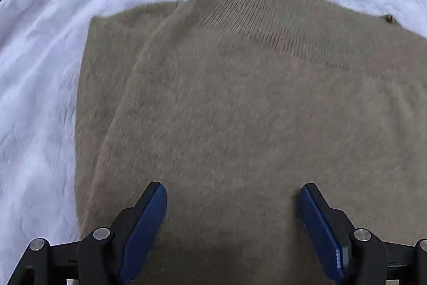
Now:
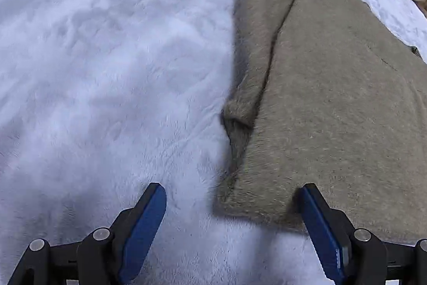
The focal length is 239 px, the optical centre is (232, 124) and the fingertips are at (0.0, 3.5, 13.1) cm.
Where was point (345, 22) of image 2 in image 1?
[246, 37]
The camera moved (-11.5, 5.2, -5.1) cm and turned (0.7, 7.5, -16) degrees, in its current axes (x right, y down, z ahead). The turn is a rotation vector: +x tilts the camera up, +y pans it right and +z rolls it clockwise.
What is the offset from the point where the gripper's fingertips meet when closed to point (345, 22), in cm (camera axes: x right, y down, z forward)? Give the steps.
Same point in image 1: (246, 37)
Lens distortion: too large to triangulate
Depth ≈ 22.0 cm
Right of the camera ≈ 12.2 cm
Down from the camera ≈ -11.0 cm
Offset = (right, down, depth) − fingertips = (12.2, -11.0, 22.0) − (0.0, 3.5, 13.1) = (12.2, -14.5, 8.9) cm
Between the fingers? no
